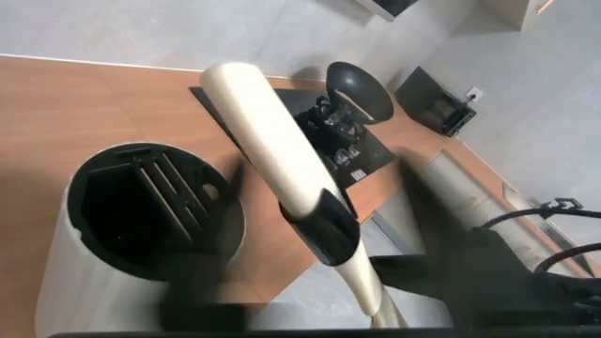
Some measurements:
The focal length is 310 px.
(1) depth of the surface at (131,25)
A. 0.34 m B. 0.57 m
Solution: B.
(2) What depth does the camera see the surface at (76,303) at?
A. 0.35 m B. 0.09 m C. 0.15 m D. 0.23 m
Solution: D.
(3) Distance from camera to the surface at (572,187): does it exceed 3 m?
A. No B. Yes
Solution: A.
